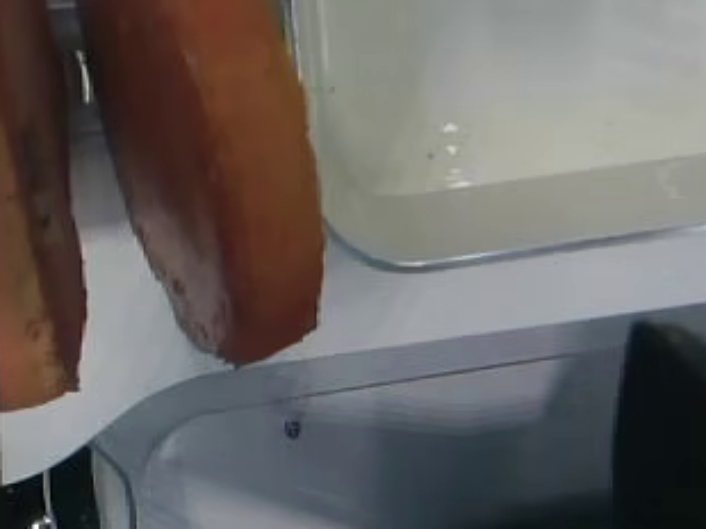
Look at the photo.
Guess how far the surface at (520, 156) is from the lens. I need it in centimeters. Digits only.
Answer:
29.3
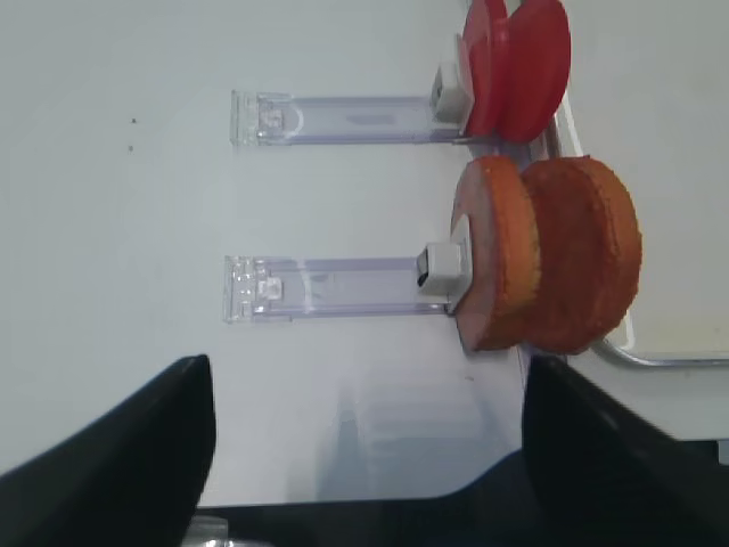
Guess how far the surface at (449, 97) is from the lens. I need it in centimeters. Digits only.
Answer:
33.3
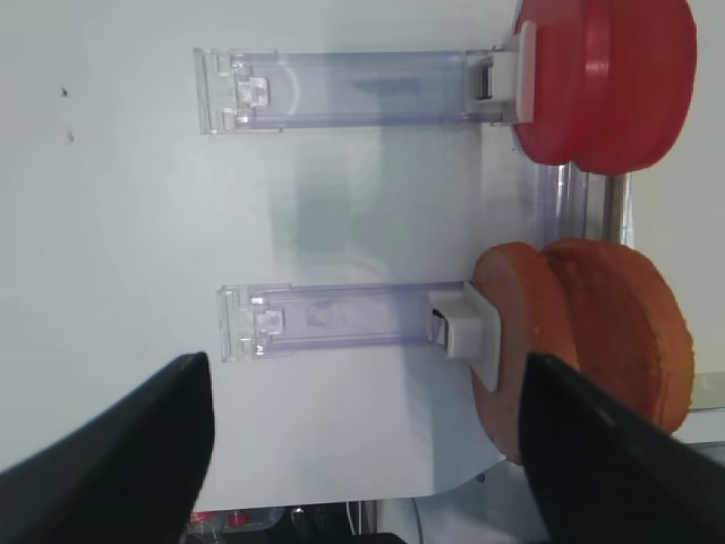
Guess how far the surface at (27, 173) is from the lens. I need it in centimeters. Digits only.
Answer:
26.7
